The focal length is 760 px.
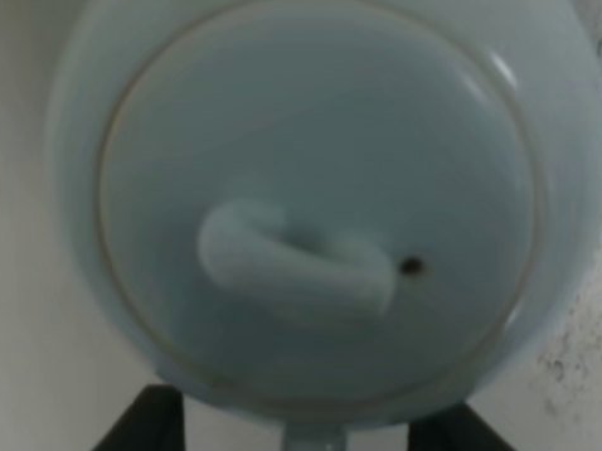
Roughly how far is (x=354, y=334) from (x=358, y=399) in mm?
10

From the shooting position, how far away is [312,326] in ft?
0.269

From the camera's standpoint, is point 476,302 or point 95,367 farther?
point 95,367

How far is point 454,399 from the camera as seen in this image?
0.306ft

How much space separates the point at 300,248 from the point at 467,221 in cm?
1.7

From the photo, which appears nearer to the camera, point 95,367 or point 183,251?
point 183,251

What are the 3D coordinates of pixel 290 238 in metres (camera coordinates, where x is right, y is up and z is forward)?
(-0.001, -0.001, 0.077)

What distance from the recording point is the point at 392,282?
79 millimetres

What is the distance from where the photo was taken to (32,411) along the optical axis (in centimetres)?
18.9

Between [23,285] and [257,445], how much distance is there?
0.067 m

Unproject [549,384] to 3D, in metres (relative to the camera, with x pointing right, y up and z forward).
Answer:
(0.055, -0.035, 0.172)

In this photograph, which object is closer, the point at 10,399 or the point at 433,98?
the point at 433,98

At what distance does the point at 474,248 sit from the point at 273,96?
2.6 cm

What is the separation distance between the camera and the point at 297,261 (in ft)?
0.252

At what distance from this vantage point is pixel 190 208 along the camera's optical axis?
78mm

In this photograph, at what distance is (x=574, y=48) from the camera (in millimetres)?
142

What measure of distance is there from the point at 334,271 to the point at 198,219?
0.049 feet

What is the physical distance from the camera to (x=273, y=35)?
0.074 metres

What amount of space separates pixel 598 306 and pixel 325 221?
4.21 inches

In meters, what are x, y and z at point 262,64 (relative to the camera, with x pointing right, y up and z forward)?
(-0.004, 0.016, 0.074)

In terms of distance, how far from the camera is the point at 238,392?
0.090 m
